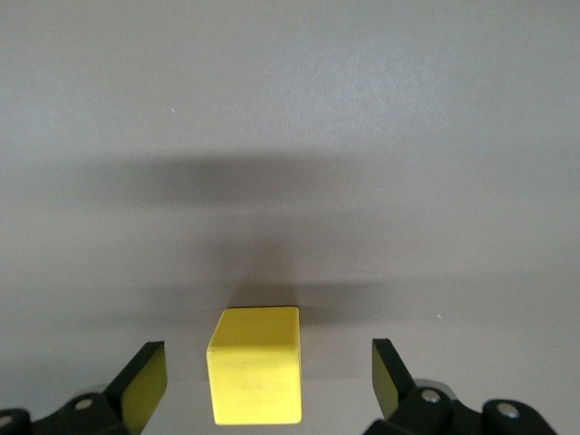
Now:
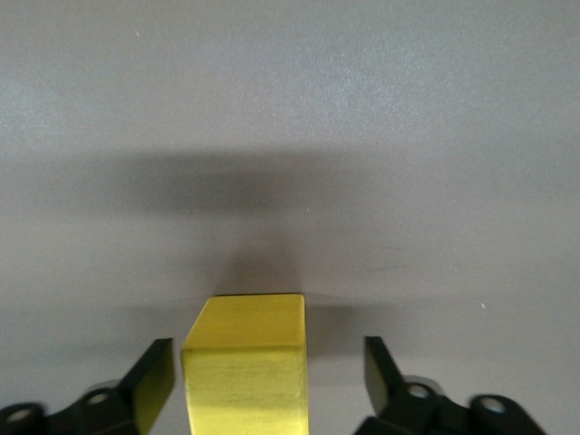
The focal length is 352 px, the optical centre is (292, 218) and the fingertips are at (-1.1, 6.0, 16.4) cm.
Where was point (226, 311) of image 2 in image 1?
[239, 319]
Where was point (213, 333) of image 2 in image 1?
[230, 336]
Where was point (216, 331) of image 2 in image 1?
[231, 335]
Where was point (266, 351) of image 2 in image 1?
[271, 350]
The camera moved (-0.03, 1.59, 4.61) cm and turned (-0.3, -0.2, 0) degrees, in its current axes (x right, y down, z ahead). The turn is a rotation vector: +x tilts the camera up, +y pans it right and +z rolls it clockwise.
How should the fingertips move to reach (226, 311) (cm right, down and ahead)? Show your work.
Match in image 1: (239, 319)
Lens distortion: small
With the camera's turn undone = (239, 319) rotated by (0.3, 0.2, 0) degrees = (240, 317)
Disparity in x = 240 - 226 = 14 px
Pixels from centre = 240 - 292 = -52 px
Depth = (focal length * move right - pixels from centre * move ahead) / disparity = (352 * (-0.03) - (-52) * 4.61) / 14 = (-10.56 - (-239.72)) / 14 = 229.16 / 14 = 16.4 cm
Right of the camera = (x - centre x) * depth / focal length = (226 - 292) * 16.4 / 352 = -3.1 cm
Down from the camera = (y - centre y) * depth / focal length = (311 - 218) * 16.4 / 352 = 4.3 cm
From the fingertips = (right, down, depth) - fingertips = (-3.1, 4.3, 16.4) - (-1.1, 6.0, 16.4) = (-2.0, -1.7, 0.0) cm
Between the fingers? maybe
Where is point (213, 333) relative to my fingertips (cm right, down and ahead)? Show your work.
Match in image 1: (230, 336)
Lens distortion: small
With the camera's turn undone = (230, 336) rotated by (0.3, 0.2, 0) degrees = (231, 334)
Disparity in x = 231 - 213 = 18 px
Pixels from centre = 231 - 292 = -61 px
Depth = (focal length * move right - pixels from centre * move ahead) / disparity = (352 * (-0.03) - (-61) * 4.61) / 18 = (-10.56 - (-281.21)) / 18 = 270.65 / 18 = 15.0 cm
Right of the camera = (x - centre x) * depth / focal length = (213 - 292) * 15.0 / 352 = -3.4 cm
Down from the camera = (y - centre y) * depth / focal length = (333 - 218) * 15.0 / 352 = 4.9 cm
From the fingertips = (right, down, depth) - fingertips = (-3.4, 4.9, 15.0) - (-1.1, 6.0, 16.4) = (-2.3, -1.1, -1.4) cm
Between the fingers? maybe
